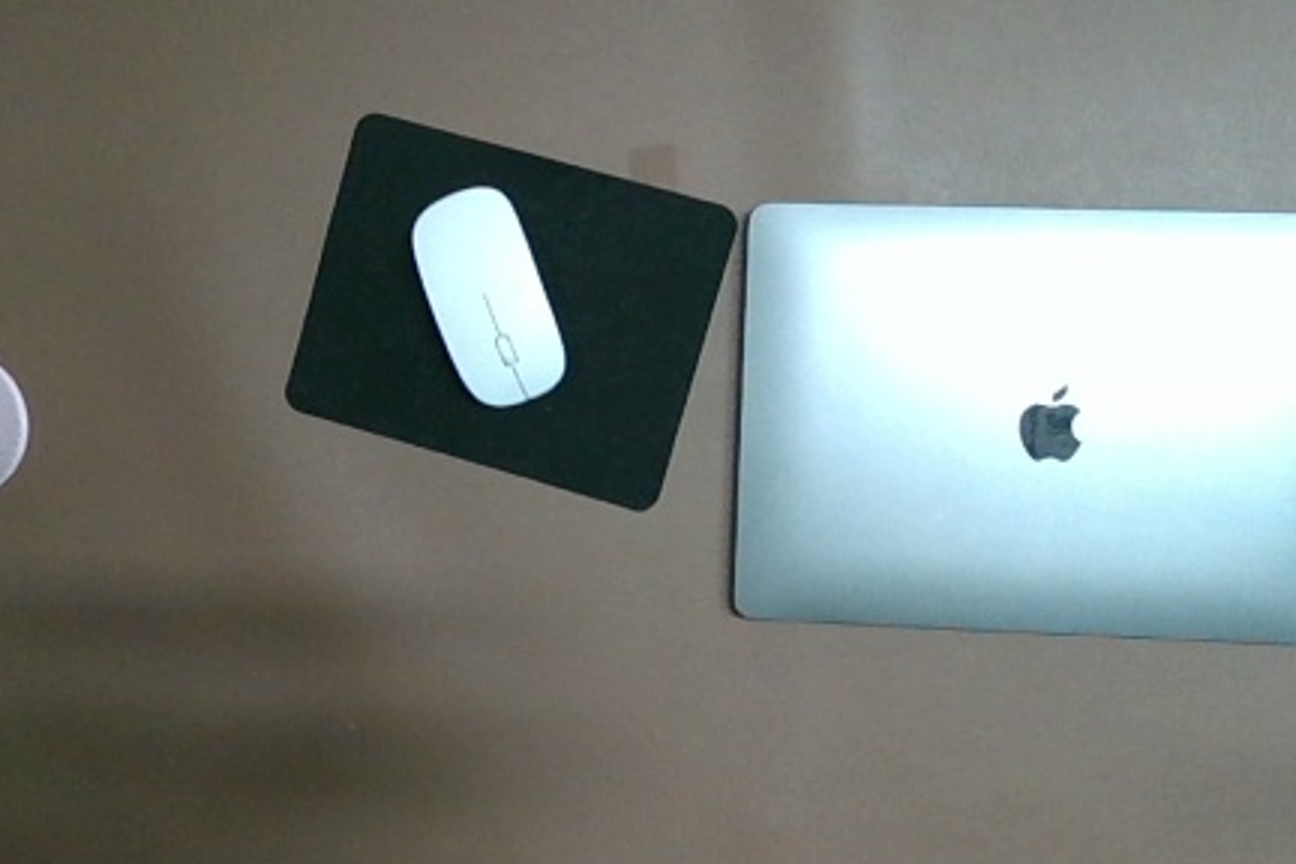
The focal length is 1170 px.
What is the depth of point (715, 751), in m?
0.615
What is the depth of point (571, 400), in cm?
61.0
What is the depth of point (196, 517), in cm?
63.8
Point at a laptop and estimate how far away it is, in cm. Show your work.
Pixel: (1063, 421)
Edge pixels: (1048, 631), (1063, 212)
Size in pixels = √((1063 − 1048)² + (631 − 212)²) = 419 px
Physical size ≈ 20.9 cm
Distance = focal length × physical size / size in pixels = 1170 × 20.9 / 419 = 58.4 cm
